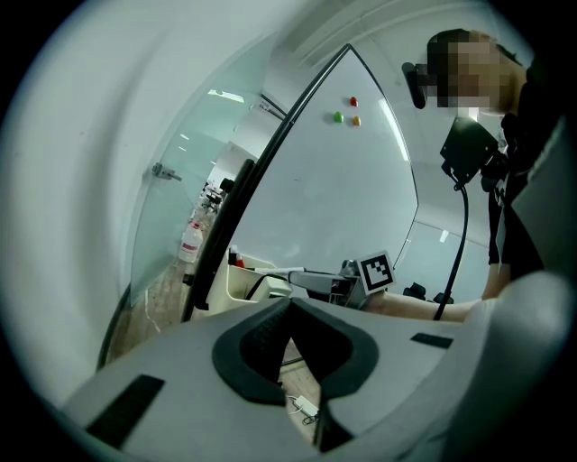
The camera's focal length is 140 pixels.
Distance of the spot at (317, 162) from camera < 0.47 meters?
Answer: yes
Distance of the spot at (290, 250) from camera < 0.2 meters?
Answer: no
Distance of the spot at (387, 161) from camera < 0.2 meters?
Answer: no
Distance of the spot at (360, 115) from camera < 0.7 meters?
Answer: yes
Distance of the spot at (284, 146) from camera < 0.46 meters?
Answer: yes
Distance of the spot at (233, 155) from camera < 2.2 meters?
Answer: no
